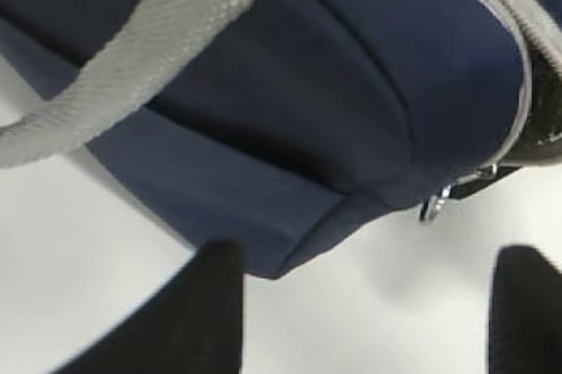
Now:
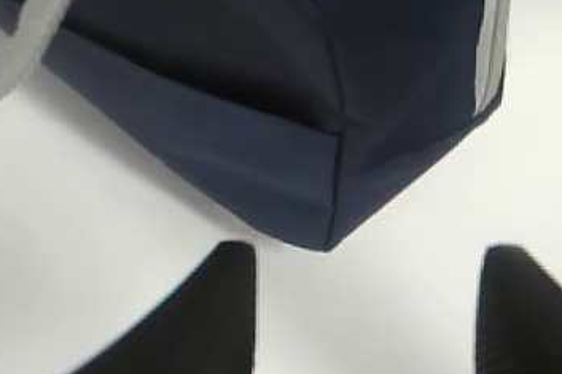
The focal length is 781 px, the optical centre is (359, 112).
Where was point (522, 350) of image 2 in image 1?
on the gripper
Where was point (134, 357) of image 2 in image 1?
on the gripper
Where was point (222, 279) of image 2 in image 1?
on the gripper
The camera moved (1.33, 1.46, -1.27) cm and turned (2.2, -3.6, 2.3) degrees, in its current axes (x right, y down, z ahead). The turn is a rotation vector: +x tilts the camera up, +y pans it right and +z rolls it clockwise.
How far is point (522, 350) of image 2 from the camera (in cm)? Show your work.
In image 1: it moves with the camera, so can't triangulate
Depth by eye ≈ 10.8 cm
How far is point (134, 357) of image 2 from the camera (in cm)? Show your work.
In image 1: it moves with the camera, so can't triangulate
Depth by eye ≈ 8.8 cm
